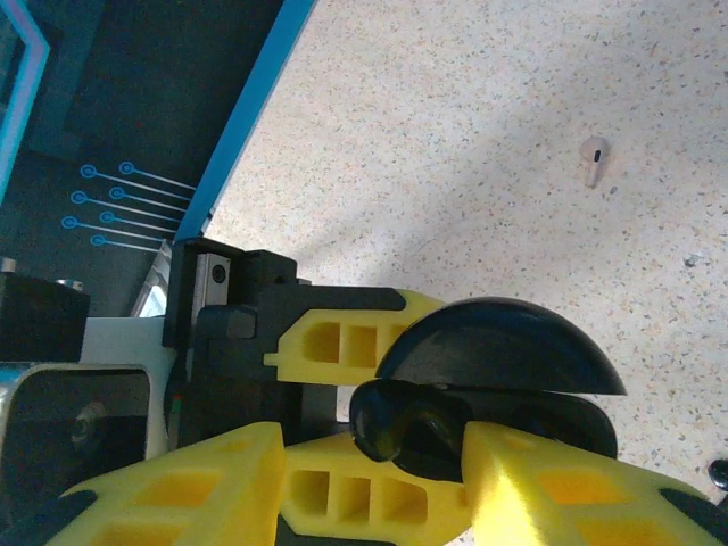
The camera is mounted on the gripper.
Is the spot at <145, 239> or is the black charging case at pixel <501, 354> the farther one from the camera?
spot at <145, 239>
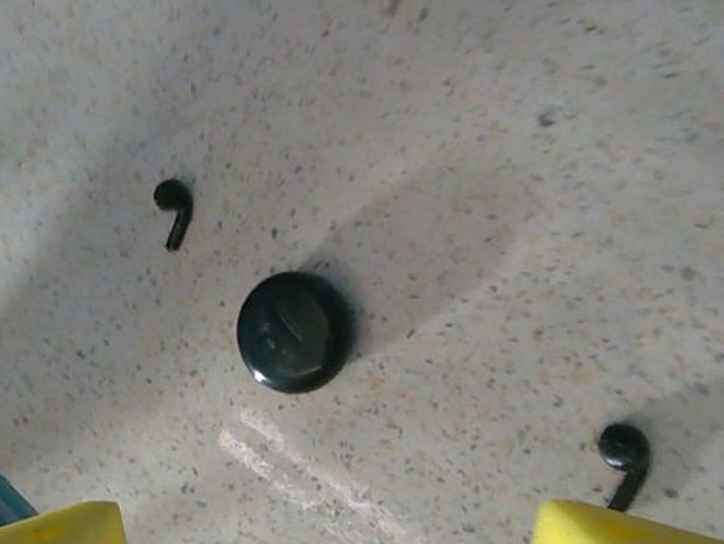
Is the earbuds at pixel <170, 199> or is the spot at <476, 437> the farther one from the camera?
earbuds at pixel <170, 199>
